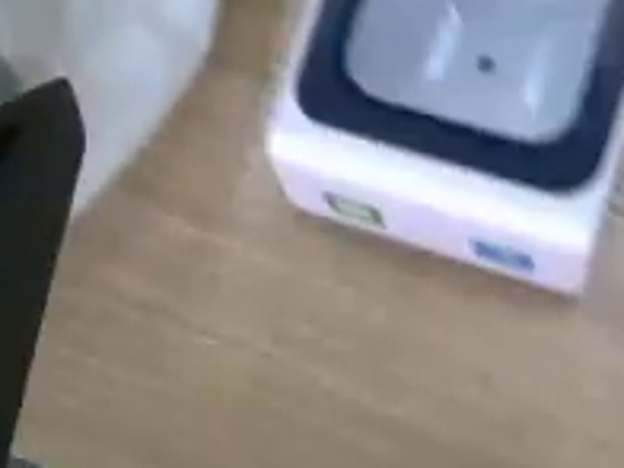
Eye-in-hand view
depth from camera for the surface at x=577, y=237
Report lengths in mm. Reply in plain English. -> In this image, the depth of the surface at x=577, y=237 is roughly 260 millimeters.
Any idea how far the surface at x=466, y=218 is from the surface at x=33, y=68, in mm? Reply in plain English. -> Between the surface at x=466, y=218 and the surface at x=33, y=68, the distance is 161 millimeters.
what depth is the surface at x=30, y=224 at
Report lengths in mm. Reply in plain English. -> From the viewpoint of this photo, the surface at x=30, y=224 is 107 millimeters away.
Depth-wise, the surface at x=488, y=437 or the surface at x=491, y=135: which comes first? Reply in plain English. -> Comparing the surface at x=488, y=437 with the surface at x=491, y=135, the nearer to the camera is the surface at x=491, y=135.
Estimate how far from the lens the surface at x=202, y=154 is. Report lengths in mm. Reply in plain English. -> The surface at x=202, y=154 has a depth from the camera of 340 millimeters.
what depth is the surface at x=33, y=68 at
Report lengths in mm. Reply in plain English. -> The surface at x=33, y=68 is at a depth of 349 millimeters.
How far do you reckon the surface at x=202, y=154 is from the surface at x=491, y=135, in mm? Reply in plain English. -> Taking depth into account, the surface at x=202, y=154 and the surface at x=491, y=135 are 111 millimeters apart.
